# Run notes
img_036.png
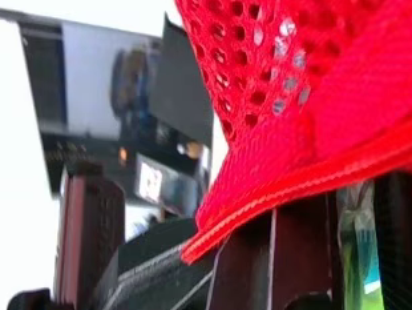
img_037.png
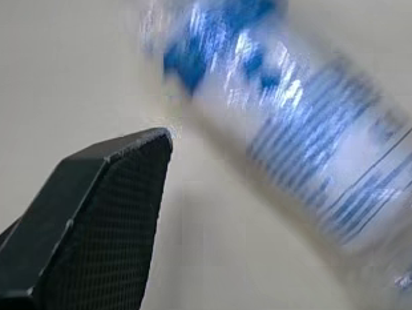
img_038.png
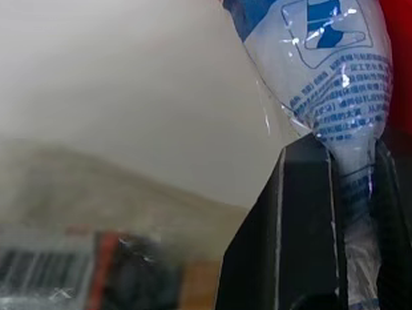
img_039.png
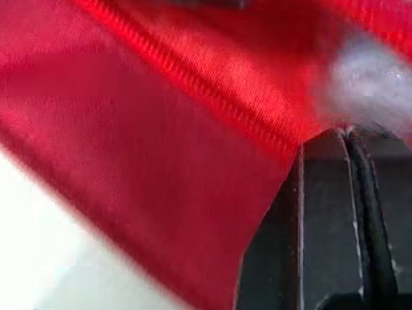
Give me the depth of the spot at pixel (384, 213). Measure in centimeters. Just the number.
6.3

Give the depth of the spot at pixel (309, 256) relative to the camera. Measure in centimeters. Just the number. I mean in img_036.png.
6.2

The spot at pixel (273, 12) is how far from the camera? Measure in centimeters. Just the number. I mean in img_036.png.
9.2

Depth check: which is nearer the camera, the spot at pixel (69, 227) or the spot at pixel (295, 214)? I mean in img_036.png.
spot at pixel (295, 214)

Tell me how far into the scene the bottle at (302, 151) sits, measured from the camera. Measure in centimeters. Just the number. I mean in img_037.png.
11.1

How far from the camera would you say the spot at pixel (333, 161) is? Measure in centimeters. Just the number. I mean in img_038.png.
8.2

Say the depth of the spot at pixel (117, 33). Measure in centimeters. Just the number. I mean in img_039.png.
11.4

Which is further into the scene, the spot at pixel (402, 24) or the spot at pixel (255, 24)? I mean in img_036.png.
spot at pixel (255, 24)

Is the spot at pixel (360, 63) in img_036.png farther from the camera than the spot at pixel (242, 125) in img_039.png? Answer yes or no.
no

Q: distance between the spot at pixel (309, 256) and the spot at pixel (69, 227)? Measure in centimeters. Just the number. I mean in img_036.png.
10.4

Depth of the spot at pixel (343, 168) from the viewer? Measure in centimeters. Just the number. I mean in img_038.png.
8.7

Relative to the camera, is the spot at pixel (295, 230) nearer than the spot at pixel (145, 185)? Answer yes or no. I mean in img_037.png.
no

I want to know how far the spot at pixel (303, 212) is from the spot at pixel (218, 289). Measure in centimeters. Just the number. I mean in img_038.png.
1.5

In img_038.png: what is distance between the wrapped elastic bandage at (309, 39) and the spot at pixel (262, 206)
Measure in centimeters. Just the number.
3.2

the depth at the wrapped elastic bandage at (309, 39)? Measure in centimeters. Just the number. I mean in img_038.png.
8.8

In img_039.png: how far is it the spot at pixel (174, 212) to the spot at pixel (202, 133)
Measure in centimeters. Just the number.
1.7

